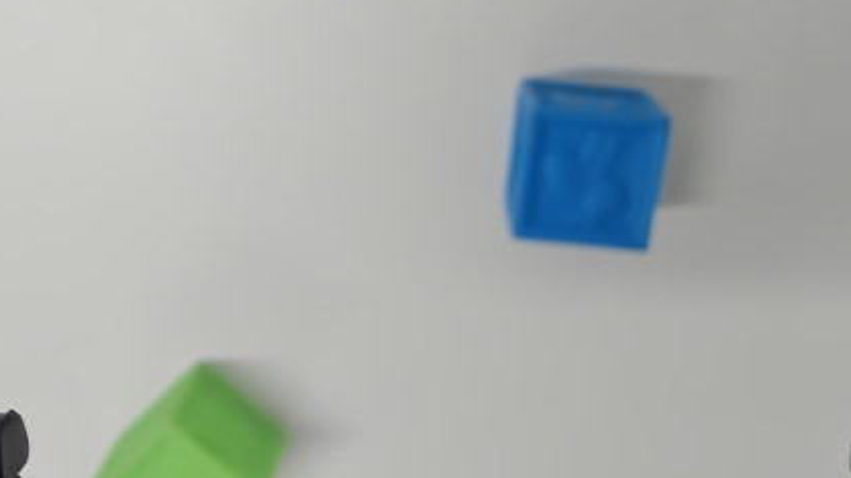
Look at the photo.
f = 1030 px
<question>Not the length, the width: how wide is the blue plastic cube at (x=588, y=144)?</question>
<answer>To fit around the blue plastic cube at (x=588, y=144), the fingers should spread 0.057 metres.</answer>
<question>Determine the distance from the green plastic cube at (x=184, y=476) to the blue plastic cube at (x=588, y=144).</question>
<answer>Between the green plastic cube at (x=184, y=476) and the blue plastic cube at (x=588, y=144), the distance is 0.212 metres.</answer>
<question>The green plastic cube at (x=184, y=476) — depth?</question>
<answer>The camera is separated from the green plastic cube at (x=184, y=476) by 0.422 metres.</answer>
